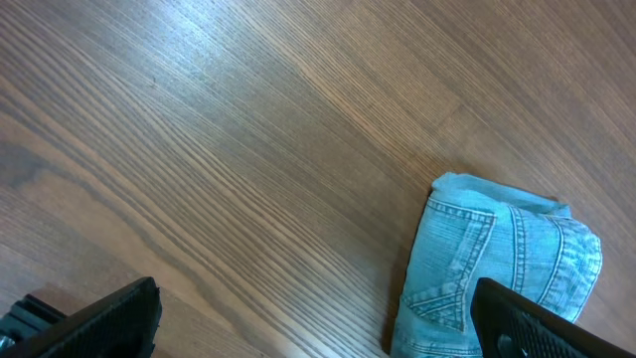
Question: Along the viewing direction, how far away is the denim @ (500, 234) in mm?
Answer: roughly 322 mm

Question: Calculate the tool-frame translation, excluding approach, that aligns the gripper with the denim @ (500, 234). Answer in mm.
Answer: right 183 mm; down 119 mm

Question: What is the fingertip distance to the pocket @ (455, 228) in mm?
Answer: roughly 279 mm

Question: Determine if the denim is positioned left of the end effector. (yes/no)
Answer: no

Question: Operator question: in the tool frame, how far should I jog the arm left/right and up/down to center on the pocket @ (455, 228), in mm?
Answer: right 143 mm; down 120 mm

